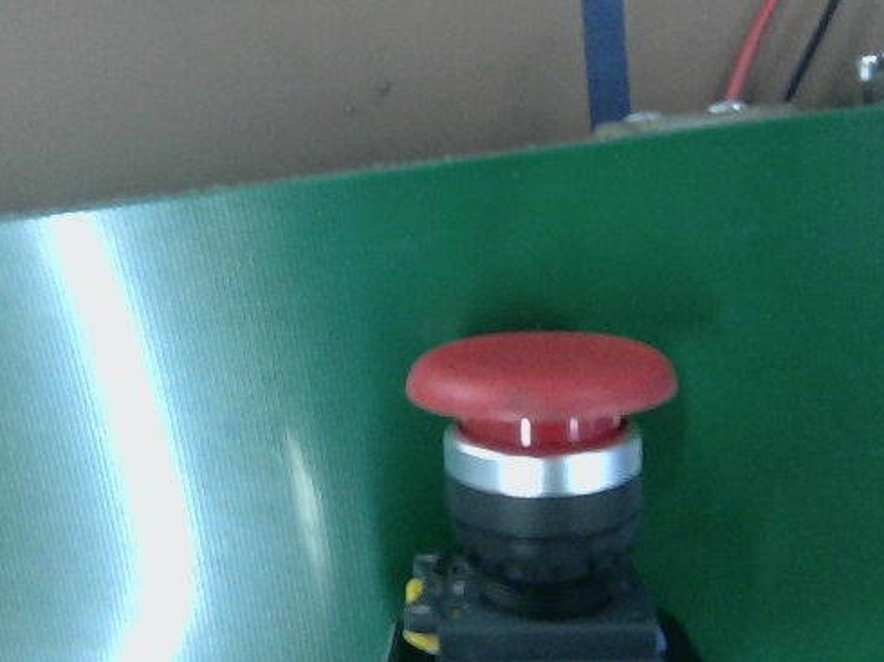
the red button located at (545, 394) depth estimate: 124 mm
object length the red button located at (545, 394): 41 mm
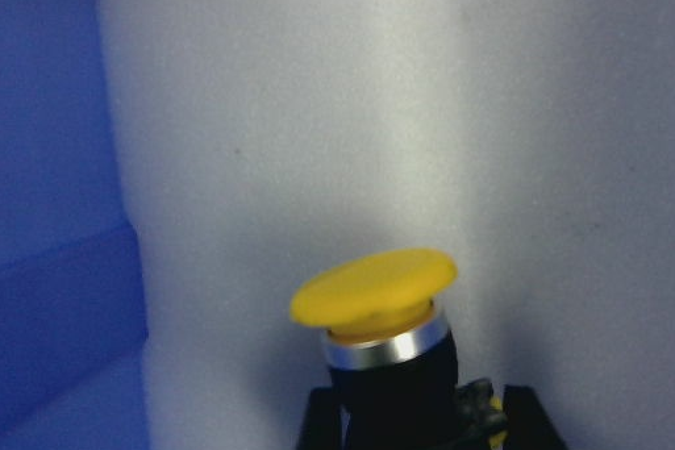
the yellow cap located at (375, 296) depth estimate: 130 mm
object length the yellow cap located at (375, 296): 39 mm
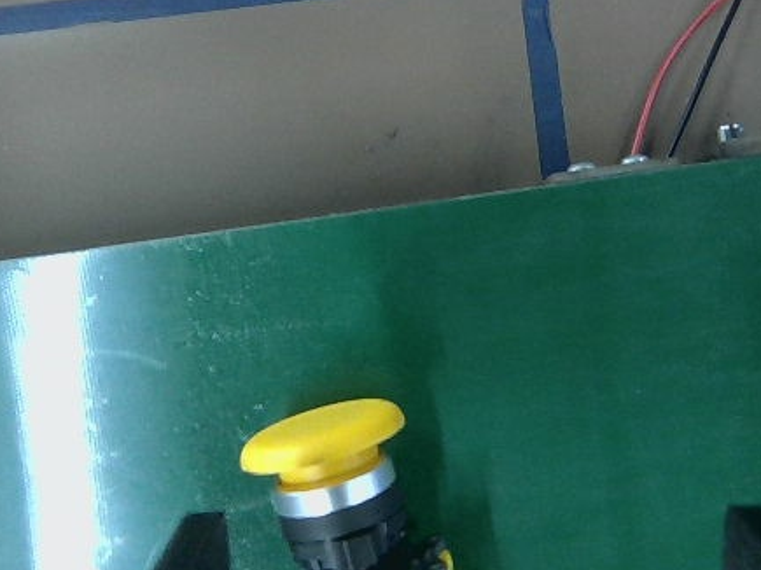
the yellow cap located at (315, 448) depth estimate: 191 mm
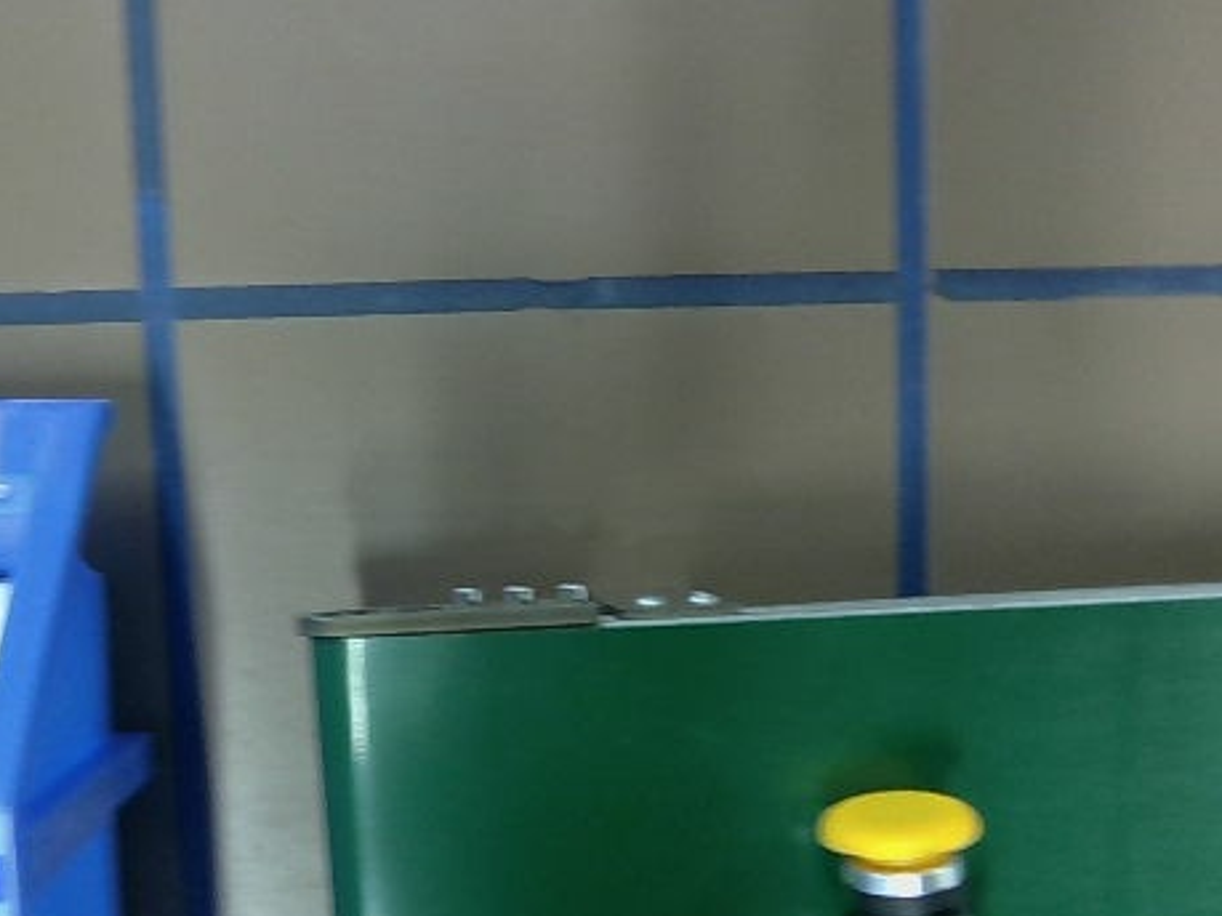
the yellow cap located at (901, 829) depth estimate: 329 mm
